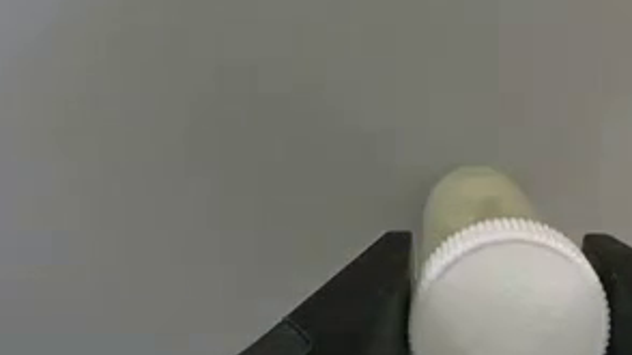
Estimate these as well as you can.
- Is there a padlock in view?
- No
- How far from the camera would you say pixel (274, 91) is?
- Approx. 15.3 centimetres
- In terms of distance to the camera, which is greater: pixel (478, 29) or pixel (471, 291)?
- Pixel (478, 29)
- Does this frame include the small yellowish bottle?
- Yes
